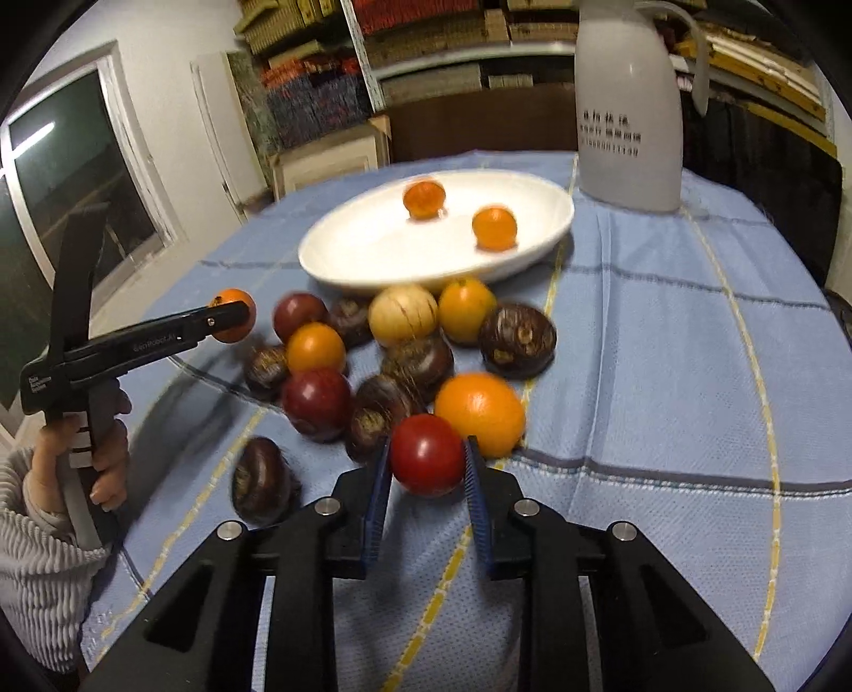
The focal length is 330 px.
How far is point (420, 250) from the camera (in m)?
0.288
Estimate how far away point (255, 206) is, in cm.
129.9
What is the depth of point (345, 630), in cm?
9.8
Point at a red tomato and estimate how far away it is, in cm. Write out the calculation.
Position in the image: (427, 452)
Opposite edges: (427, 413), (427, 496)
Size in the image = 496 - 413 = 83 px
Real size ~ 2.9 cm
Depth = focal length * real size / size in the image = 330 * 2.9 / 83 = 11.5 cm
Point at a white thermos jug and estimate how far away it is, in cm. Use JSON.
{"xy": [646, 162], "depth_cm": 24.4}
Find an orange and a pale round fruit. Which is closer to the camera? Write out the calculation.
Orange: pixel (477, 402), depth ~ 13.2 cm
Pale round fruit: pixel (403, 313), depth ~ 17.9 cm
Depths: 13.2 < 17.9
Answer: orange
